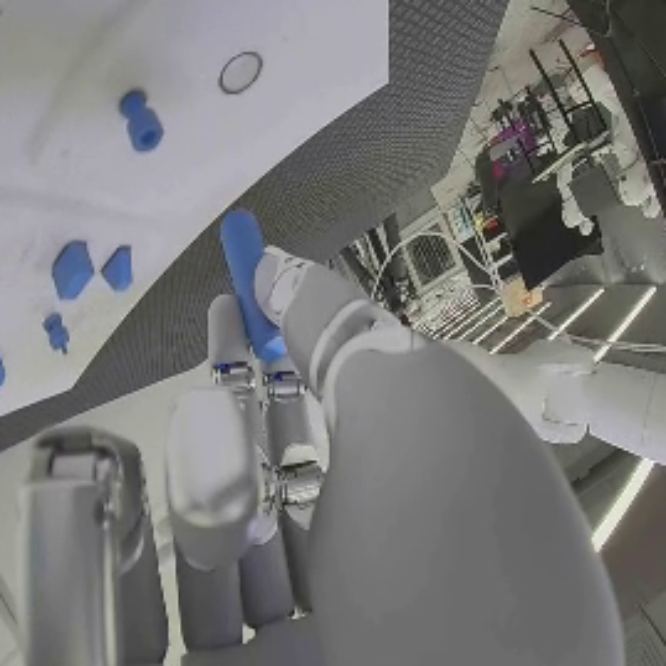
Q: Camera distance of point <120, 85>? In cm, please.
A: Judging by eye, point <120, 85> is 10.8 cm from the camera.
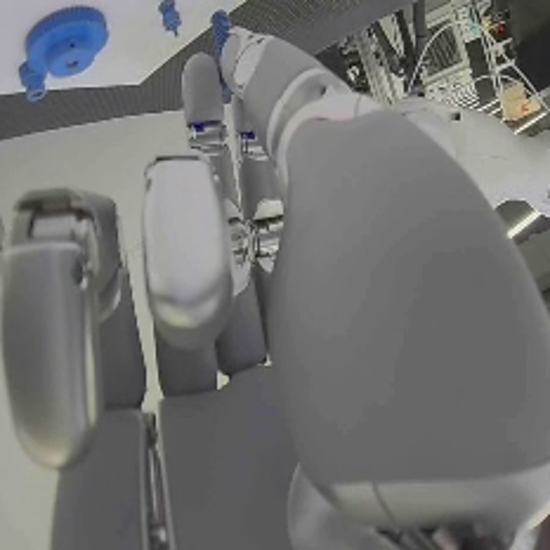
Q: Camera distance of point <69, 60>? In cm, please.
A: Judging by eye, point <69, 60> is 18.2 cm from the camera.
